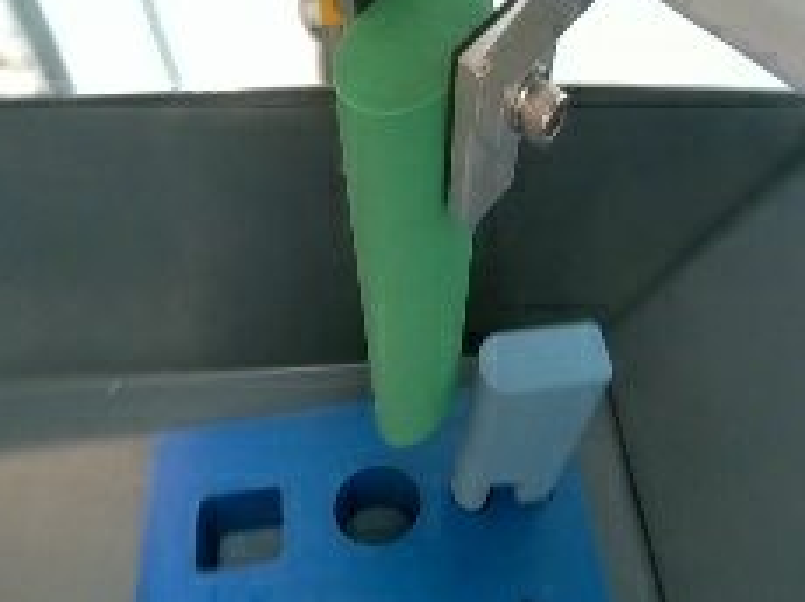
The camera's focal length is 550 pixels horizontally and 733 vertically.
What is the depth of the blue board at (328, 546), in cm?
28.1
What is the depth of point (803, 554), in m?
0.27
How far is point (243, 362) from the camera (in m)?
0.37
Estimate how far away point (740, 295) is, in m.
0.33
